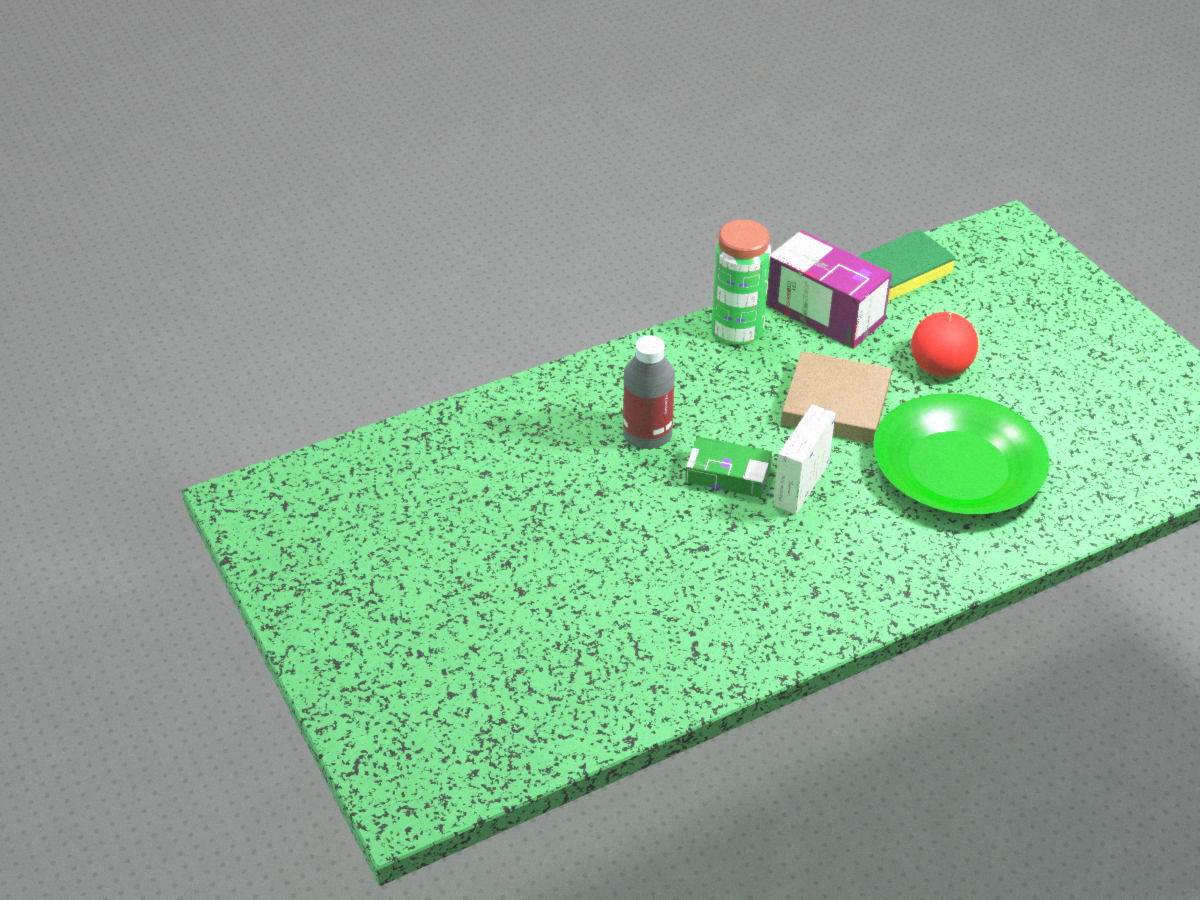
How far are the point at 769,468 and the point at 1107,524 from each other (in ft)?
1.173

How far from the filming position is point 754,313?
2003 mm

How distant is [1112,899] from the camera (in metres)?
2.364

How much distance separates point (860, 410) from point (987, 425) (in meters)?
0.141

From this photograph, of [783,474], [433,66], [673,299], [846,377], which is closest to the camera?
[783,474]

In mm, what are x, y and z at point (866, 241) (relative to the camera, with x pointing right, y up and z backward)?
(522, 408, -3423)

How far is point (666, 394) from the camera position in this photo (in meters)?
1.864

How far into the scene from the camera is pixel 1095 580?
2.782m

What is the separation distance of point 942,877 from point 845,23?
7.423ft

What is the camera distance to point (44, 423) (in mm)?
3038

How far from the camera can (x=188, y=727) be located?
2.567m

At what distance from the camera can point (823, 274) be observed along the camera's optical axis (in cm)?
201.5

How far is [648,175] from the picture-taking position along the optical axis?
358.1 cm

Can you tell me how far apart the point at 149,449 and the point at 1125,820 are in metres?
1.685

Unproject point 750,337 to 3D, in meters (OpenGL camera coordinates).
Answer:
(0.175, 0.130, -2.026)

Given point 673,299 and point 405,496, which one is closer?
point 405,496

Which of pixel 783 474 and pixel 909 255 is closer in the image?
pixel 783 474
